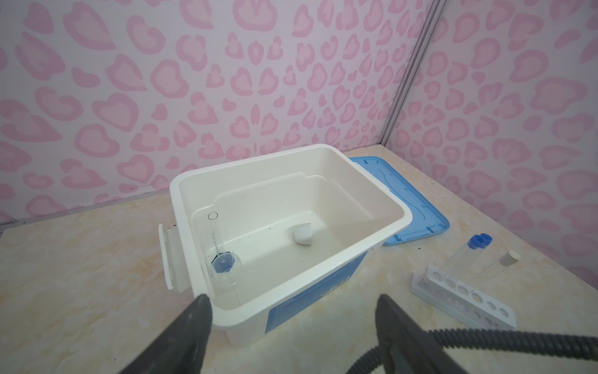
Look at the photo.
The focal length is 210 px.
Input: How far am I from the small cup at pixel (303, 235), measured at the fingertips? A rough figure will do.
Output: 39 centimeters.
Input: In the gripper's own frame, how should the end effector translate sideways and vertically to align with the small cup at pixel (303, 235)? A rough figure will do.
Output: Right by 3 centimeters, down by 22 centimeters.
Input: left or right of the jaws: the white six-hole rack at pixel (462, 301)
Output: Right.
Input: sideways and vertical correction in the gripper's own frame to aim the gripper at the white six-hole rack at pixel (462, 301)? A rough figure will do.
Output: Right by 31 centimeters, down by 25 centimeters.
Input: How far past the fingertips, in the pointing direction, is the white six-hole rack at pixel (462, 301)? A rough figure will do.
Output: 18 centimeters.
